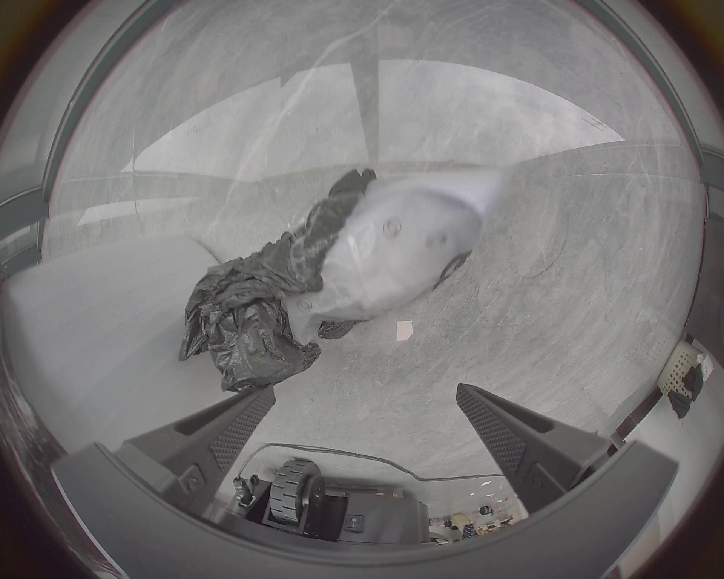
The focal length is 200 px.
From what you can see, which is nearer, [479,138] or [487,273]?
[479,138]

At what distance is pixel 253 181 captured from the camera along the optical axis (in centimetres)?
13.9

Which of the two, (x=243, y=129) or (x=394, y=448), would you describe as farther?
(x=394, y=448)

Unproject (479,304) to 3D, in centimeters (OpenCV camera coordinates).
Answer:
(11.1, 1.4, 16.8)

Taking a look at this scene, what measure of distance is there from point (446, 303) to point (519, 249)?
0.277ft

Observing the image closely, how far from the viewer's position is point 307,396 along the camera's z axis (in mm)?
233

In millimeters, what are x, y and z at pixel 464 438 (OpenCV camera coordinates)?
(177, 257, 263)

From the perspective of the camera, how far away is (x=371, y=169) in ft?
0.43

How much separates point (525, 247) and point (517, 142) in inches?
3.63

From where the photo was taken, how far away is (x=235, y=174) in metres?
0.14

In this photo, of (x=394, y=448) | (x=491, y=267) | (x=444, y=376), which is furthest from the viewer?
(x=394, y=448)

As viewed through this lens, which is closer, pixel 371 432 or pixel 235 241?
pixel 235 241

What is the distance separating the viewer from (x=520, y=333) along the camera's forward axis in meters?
0.18

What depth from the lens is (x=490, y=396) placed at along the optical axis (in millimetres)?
67

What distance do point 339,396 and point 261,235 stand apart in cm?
20.3

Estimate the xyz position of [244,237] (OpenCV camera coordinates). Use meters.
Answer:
(-0.107, -0.048, 0.159)

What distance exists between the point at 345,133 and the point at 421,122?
58 millimetres

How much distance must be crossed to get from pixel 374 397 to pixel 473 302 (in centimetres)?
16.0

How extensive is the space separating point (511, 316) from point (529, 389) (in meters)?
0.16

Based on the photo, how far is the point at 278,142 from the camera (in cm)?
12.6

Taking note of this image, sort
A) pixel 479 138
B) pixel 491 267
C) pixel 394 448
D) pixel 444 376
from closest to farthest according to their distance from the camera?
pixel 479 138 → pixel 491 267 → pixel 444 376 → pixel 394 448

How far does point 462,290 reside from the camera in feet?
0.54

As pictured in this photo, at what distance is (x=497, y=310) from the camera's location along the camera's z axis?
0.553 feet
